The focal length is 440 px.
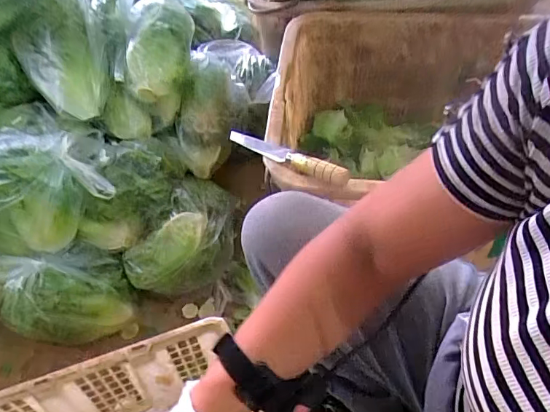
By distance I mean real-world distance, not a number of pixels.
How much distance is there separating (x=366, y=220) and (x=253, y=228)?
0.159 meters

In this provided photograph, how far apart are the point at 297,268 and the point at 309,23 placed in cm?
63.4

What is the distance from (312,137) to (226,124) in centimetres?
18.3

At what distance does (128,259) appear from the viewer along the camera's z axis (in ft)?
2.608

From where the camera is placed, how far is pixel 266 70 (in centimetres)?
103.9

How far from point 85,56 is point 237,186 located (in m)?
0.397

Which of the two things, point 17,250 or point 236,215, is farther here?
point 236,215

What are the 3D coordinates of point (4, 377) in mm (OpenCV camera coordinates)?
(-484, 307, 799)

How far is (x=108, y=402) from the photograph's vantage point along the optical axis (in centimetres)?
62.2

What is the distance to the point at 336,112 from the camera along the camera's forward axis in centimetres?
98.8

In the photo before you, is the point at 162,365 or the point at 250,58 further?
the point at 250,58

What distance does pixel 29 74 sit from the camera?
804 millimetres

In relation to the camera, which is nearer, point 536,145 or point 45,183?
point 536,145

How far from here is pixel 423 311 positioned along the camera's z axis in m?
0.473

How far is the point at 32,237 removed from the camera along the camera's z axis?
0.752 metres

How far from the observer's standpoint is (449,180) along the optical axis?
29.1 cm

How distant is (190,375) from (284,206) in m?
0.319

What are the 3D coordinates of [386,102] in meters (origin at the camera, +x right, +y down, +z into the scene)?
(0.252, -0.234, 0.994)

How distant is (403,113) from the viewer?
1.016 m

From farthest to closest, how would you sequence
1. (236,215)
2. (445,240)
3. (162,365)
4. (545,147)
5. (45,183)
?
(236,215), (45,183), (162,365), (445,240), (545,147)

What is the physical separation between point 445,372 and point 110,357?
399 mm

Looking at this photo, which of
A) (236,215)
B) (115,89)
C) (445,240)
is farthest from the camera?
(236,215)

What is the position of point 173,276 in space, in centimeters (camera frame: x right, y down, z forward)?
(-18.0, 12.5, 78.9)
